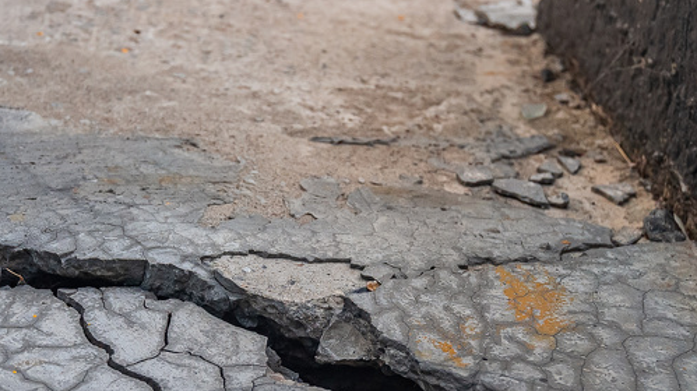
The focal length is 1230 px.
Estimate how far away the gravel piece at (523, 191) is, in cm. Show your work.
Edges: (492, 181), (548, 200)
Actual size ≈ 3.6 cm
Size in the image = √((548 - 492)² + (200 - 181)²) = 59 px
Distance = focal length × actual size / size in the image = 1230 × 3.6 / 59 = 75.1 cm
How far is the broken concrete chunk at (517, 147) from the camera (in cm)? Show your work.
Edges: (488, 150), (555, 144)
Actual size ≈ 4.5 cm
Size in the image = √((555 - 488)² + (150 - 144)²) = 67 px
Distance = focal length × actual size / size in the image = 1230 × 4.5 / 67 = 82.6 cm
